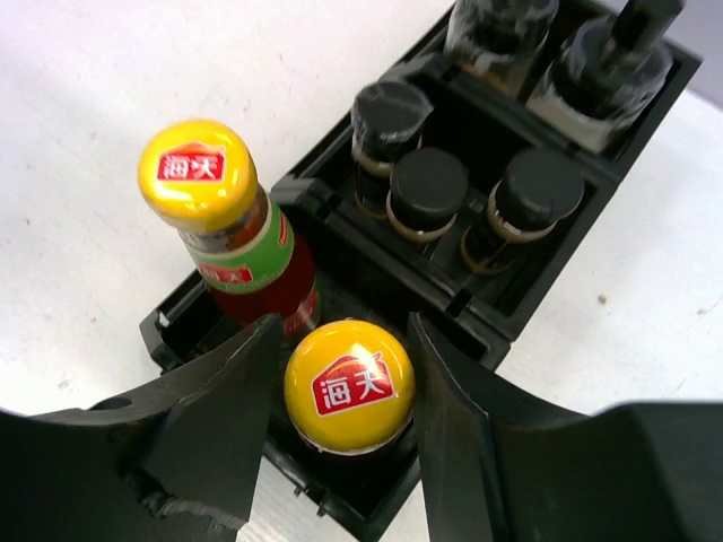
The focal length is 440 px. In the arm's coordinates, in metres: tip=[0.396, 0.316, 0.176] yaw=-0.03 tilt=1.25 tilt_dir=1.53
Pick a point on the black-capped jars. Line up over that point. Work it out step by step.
Black-capped jars: pixel (430, 181)
Spot straight below the gripper: (344, 385)
Error right in the picture: about 0.042 m
Error up in the picture: about 0.087 m
Picture right, in the arm's axes = (cos(yaw), sin(yaw)) = (cos(-0.03), sin(-0.03)) = (1.000, -0.030)
Picture up, in the arm's axes = (-sin(yaw), cos(yaw)) = (0.030, 1.000)
Move = error right * picture right + error up * picture up = 0.042 * (1.000, -0.030) + 0.087 * (0.030, 1.000) = (0.045, 0.086) m
Goal = tip + move = (0.396, 0.316) + (0.045, 0.086) = (0.441, 0.402) m
Distance to move = sqrt(0.045^2 + 0.086^2) = 0.097 m
Lined up to begin with (within 0.02 m)? 0.097 >= 0.02, so no
